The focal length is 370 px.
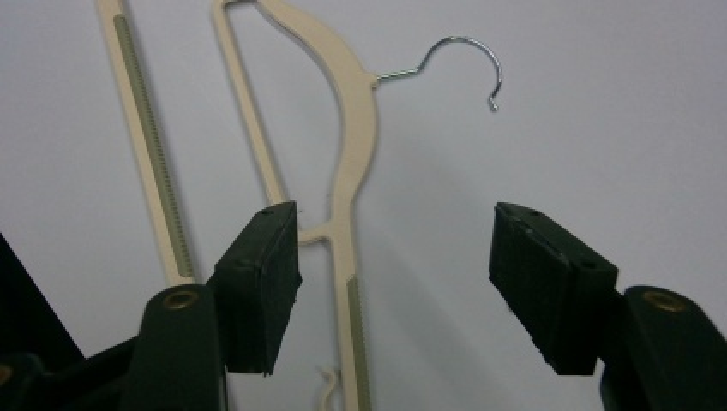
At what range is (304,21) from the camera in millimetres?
219

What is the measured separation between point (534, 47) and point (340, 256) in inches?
6.90

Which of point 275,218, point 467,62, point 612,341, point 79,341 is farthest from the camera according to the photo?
point 467,62

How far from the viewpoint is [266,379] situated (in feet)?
0.578

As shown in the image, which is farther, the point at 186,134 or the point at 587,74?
the point at 587,74

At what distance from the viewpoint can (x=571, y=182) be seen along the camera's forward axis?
21.1 cm

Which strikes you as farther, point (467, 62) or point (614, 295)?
point (467, 62)

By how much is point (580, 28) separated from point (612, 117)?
6.2cm

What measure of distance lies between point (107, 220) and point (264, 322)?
0.524 ft

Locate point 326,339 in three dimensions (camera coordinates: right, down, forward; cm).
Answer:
(-1.8, 6.6, 18.3)

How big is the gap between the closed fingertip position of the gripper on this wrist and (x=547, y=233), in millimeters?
44

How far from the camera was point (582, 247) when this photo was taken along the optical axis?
0.252 ft

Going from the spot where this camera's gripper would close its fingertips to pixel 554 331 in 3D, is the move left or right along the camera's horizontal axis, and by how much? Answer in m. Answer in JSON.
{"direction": "right", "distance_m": 0.030}

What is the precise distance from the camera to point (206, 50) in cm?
21.0

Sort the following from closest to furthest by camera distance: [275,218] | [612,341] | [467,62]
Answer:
[612,341] → [275,218] → [467,62]

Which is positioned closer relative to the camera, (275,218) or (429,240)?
(275,218)

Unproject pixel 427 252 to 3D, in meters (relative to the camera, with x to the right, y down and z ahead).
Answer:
(0.034, 0.025, 0.196)

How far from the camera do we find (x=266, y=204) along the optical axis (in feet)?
0.637

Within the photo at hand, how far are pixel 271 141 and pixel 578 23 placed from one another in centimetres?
20.7

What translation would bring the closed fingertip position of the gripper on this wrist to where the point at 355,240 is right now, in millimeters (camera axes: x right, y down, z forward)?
(-13, 12, 82)

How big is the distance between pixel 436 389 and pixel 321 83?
173 millimetres

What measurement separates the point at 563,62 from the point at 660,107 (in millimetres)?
66

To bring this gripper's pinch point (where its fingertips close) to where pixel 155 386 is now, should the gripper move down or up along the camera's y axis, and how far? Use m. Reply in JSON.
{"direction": "down", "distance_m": 0.017}

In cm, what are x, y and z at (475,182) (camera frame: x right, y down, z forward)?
(6.3, -1.3, 20.7)

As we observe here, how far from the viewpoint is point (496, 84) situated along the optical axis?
0.221 meters

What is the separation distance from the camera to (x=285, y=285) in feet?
0.281

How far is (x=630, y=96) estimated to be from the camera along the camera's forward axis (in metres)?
0.227
